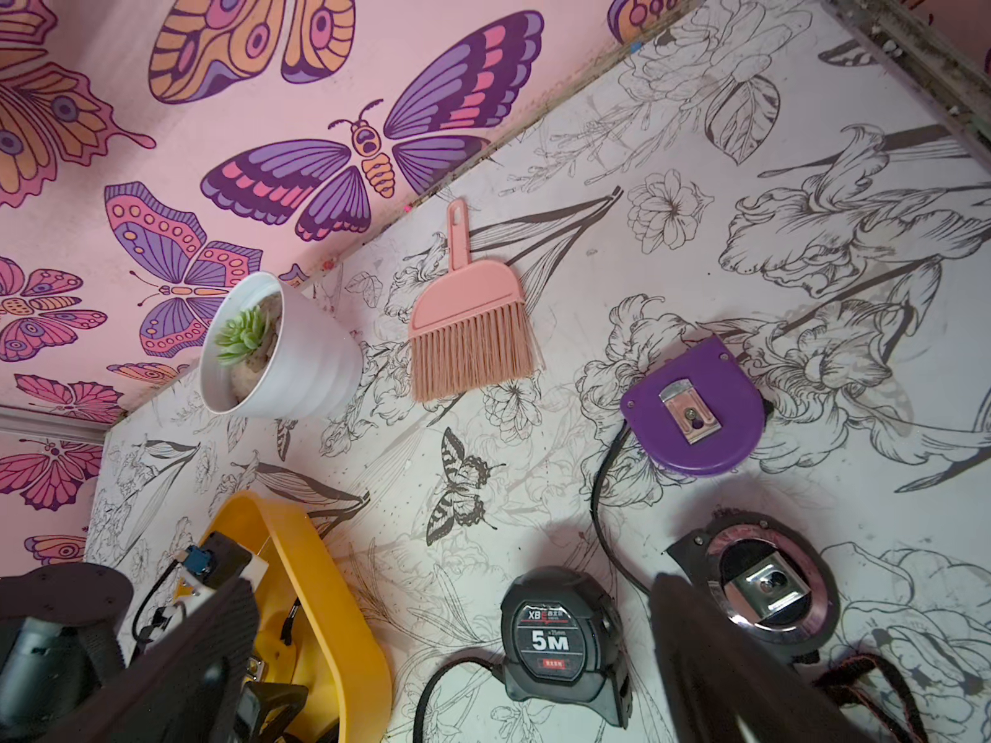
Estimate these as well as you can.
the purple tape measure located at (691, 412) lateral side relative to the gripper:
right
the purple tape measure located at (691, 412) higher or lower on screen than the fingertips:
higher
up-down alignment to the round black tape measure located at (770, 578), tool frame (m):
down by 0.087
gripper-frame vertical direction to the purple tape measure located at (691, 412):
down
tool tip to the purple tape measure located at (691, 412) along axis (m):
0.143
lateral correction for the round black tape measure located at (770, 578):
right
